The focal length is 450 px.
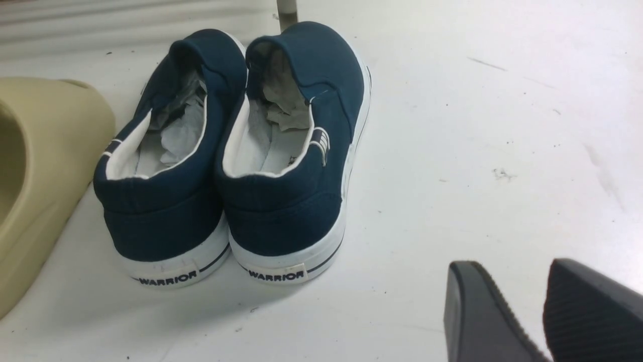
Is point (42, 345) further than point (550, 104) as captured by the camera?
No

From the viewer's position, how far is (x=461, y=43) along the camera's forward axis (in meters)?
0.451

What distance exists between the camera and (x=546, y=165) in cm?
32.3

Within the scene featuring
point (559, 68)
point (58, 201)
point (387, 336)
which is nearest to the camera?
point (387, 336)

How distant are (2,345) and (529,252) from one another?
0.326 meters

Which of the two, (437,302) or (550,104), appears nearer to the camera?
(437,302)

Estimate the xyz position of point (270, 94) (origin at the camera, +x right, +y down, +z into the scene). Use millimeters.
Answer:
(-44, -68, 327)

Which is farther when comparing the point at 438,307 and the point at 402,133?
the point at 402,133

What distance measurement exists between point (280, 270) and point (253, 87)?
0.433 ft

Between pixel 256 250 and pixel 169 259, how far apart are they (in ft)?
0.176

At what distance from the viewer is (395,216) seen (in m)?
0.308

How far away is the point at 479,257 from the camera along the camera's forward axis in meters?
0.279

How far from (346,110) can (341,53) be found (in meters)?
0.053

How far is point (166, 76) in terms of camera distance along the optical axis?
12.75 inches

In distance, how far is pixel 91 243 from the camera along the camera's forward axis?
329 mm

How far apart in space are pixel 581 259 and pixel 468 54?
23.7 centimetres

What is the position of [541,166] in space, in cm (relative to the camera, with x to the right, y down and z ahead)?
(14.9, -1.6, 32.4)

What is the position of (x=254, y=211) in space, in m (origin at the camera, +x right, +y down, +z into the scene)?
(-0.041, 0.012, 0.245)

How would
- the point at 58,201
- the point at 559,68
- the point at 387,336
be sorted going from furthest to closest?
1. the point at 559,68
2. the point at 58,201
3. the point at 387,336

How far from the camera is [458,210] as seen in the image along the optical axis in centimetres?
30.5

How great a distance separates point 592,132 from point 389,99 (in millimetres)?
160

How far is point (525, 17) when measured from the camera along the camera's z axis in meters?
0.470

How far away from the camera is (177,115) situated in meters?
0.330
